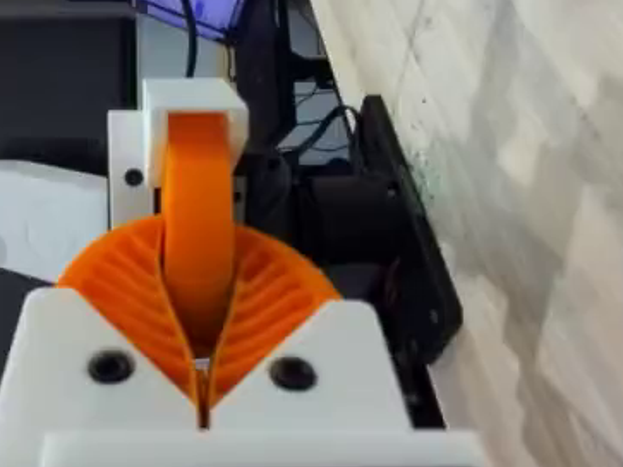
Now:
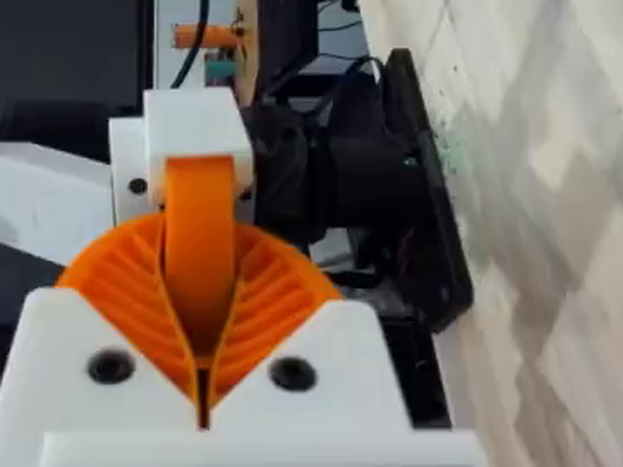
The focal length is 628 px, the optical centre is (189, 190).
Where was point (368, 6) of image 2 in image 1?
[339, 62]
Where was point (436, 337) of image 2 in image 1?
[431, 367]
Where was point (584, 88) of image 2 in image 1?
[540, 86]
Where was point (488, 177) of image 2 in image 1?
[464, 193]
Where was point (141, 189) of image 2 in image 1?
[137, 182]
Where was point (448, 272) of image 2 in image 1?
[437, 296]
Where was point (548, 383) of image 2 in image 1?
[545, 381]
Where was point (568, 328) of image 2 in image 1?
[557, 318]
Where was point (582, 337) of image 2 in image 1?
[570, 322]
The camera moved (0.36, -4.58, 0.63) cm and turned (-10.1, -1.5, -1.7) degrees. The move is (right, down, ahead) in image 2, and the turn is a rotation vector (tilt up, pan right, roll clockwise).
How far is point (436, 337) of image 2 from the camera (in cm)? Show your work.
Same point in image 1: (431, 367)
Lens distortion: small
With the camera's turn undone = (431, 367) rotated by (10.1, 1.5, 1.7) degrees = (438, 260)
Disparity in y = 260 - 337 = -77 px
Pixels from centre = 260 - 190 = 70 px
Depth = (focal length * move down - pixels from centre * move ahead) / disparity = (628 * (-4.58) - 70 * 0.63) / (-77) = (-2876.24 - 44.1) / (-77) = -2920.34 / (-77) = 37.9 cm
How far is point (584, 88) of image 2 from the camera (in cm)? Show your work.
Same point in image 1: (540, 86)
Lens distortion: small
With the camera's turn undone = (540, 86) rotated by (10.1, 1.5, 1.7) degrees = (583, -23)
Disparity in y = -23 - 88 = -111 px
Pixels from centre = -23 - 190 = -213 px
Depth = (focal length * move down - pixels from centre * move ahead) / disparity = (628 * (-4.58) - (-213) * 0.63) / (-111) = (-2876.24 - (-134.19)) / (-111) = -2742.05 / (-111) = 24.7 cm
